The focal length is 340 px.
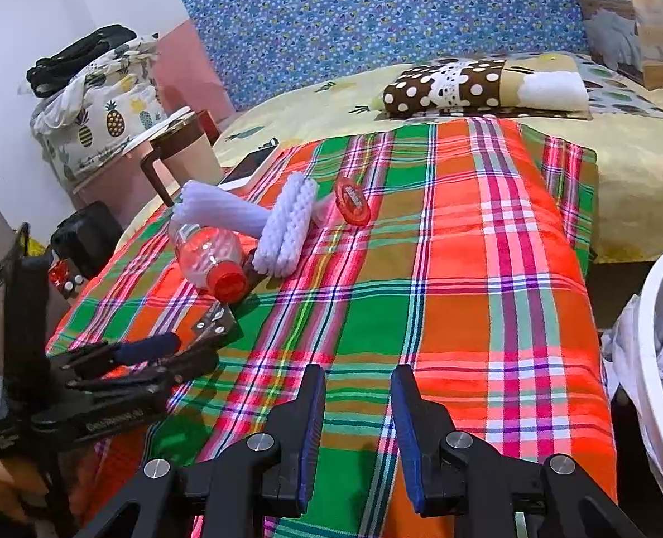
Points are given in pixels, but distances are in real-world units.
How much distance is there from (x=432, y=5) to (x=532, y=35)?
409 millimetres

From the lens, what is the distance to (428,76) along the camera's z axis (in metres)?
0.69

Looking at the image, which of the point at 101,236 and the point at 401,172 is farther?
the point at 101,236

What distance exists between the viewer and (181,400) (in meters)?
0.22

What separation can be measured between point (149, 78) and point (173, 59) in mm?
403

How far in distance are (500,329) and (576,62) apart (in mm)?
1301

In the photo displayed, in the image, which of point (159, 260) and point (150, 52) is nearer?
point (159, 260)

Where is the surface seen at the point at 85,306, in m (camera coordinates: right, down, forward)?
(-0.348, 0.046, 0.394)

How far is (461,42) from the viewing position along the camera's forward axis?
1.08 m

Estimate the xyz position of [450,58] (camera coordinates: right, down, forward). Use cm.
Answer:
(45.9, -85.8, 114.1)

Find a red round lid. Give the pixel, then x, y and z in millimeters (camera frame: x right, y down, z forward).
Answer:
[354, 203], at (19, -57, 297)

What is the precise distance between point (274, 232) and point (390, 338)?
0.14m

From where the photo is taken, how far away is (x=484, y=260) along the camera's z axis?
22.1cm

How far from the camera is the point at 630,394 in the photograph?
123mm

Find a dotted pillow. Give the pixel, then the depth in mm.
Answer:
(479,86), 610 mm

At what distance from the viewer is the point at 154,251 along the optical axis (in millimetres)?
434

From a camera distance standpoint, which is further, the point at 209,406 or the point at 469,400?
the point at 209,406

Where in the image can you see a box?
[635, 5]

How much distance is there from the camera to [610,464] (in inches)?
4.06

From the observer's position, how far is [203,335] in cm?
25.8
